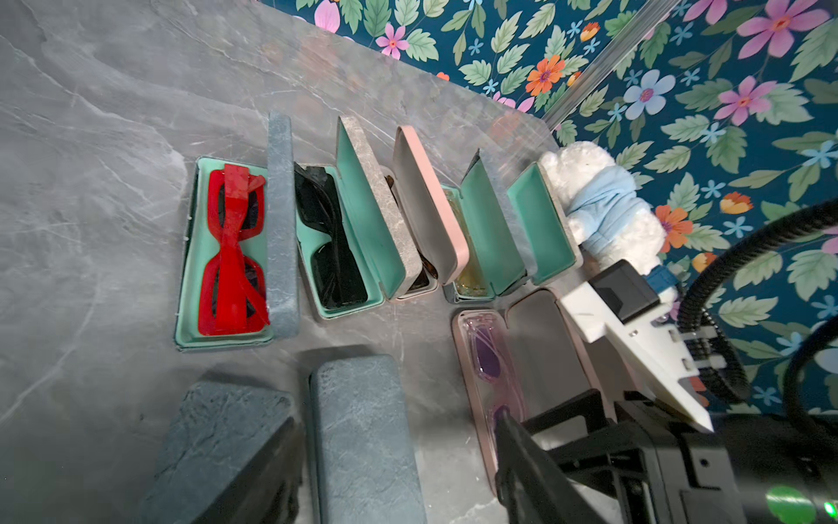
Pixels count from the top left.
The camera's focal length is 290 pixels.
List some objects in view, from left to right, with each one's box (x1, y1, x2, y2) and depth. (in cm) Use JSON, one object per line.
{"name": "red sunglasses", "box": [198, 164, 270, 336], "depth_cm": 21.6}
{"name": "black sunglasses", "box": [295, 163, 368, 310], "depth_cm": 26.7}
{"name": "pink glasses case", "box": [392, 126, 469, 299], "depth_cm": 29.2}
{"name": "pink sunglasses", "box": [464, 315, 526, 438], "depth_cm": 31.0}
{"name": "white plush toy", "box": [539, 141, 666, 275], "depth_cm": 46.4}

